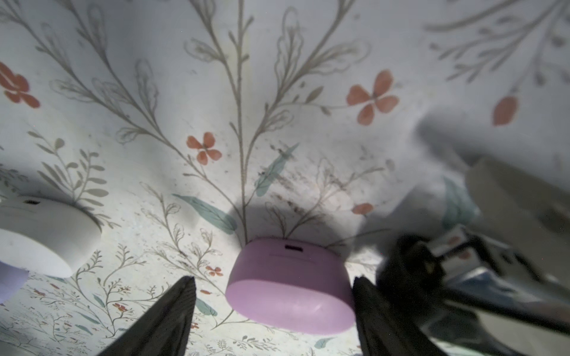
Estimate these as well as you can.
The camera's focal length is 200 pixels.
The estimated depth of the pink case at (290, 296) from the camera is 0.08 m.
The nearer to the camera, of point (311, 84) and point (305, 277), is point (311, 84).
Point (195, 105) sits 0.07 m from the camera.
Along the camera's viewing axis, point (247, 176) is 0.09 m out.
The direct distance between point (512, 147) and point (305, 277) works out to 0.08 m.
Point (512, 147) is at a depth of 0.06 m.
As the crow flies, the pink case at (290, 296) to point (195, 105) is 0.08 m.
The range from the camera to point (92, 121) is 0.08 m.
